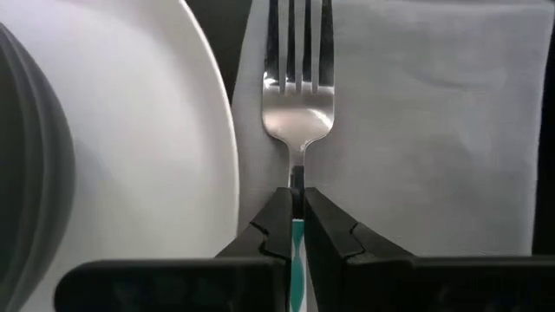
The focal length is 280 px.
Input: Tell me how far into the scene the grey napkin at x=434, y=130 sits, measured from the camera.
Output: 115 millimetres
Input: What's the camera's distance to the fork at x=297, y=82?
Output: 116 millimetres
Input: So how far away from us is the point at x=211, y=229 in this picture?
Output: 113 millimetres
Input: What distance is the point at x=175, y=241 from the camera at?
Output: 116 millimetres
